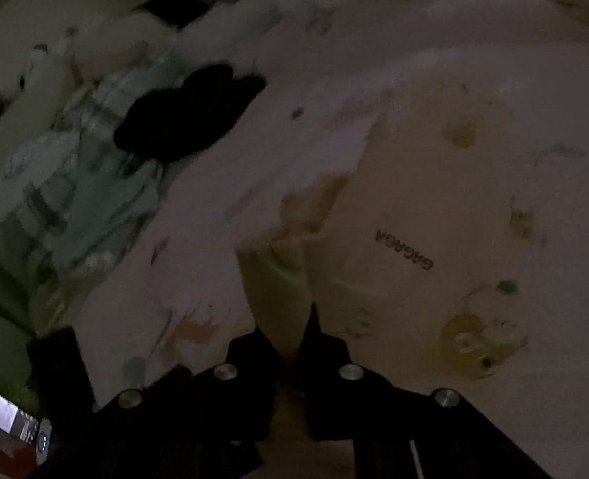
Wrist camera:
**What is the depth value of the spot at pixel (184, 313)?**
11 inches

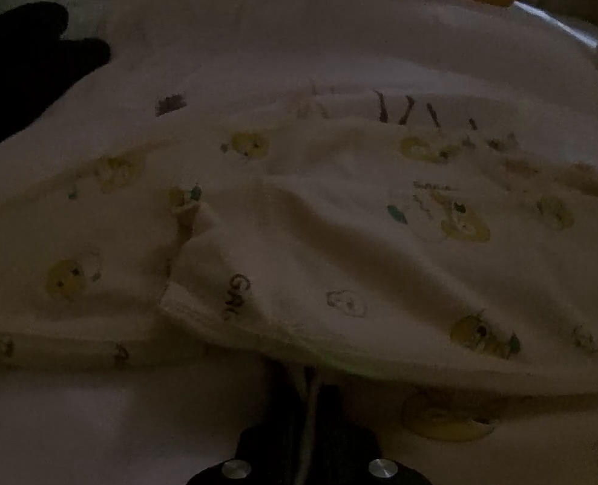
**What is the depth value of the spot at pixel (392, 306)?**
5 inches

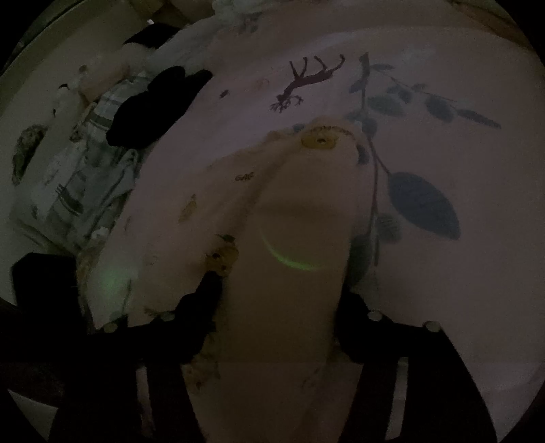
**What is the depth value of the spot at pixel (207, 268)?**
5 inches

